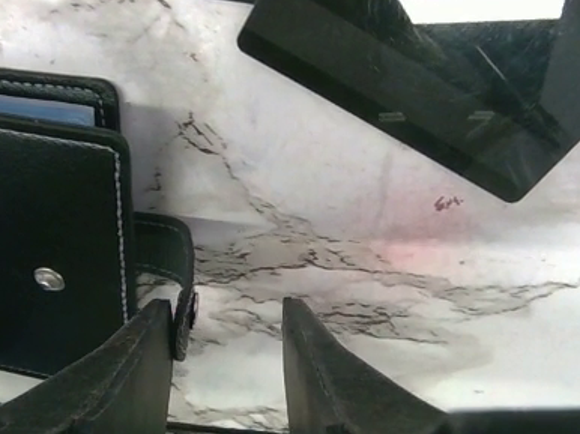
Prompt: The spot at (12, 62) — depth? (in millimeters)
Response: 150 millimeters

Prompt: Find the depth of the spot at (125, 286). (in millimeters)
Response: 161 millimeters

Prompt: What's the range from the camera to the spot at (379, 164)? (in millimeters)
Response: 159 millimeters

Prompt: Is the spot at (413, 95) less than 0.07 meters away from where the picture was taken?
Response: No

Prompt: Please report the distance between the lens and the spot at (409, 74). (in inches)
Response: 5.6 inches

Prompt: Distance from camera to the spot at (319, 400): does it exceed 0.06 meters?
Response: Yes

